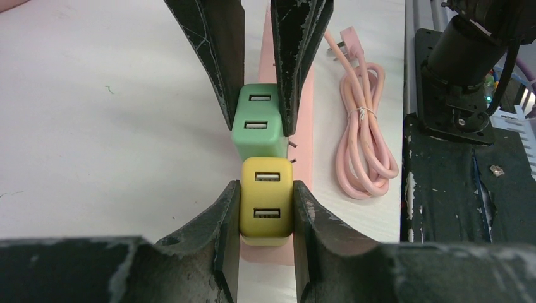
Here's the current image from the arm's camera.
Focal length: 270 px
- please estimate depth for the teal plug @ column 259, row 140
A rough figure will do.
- About 5 inches.
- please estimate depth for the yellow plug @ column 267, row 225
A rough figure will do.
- About 5 inches.
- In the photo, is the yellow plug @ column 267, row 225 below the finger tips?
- Yes.
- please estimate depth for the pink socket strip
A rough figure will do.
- About 7 inches.
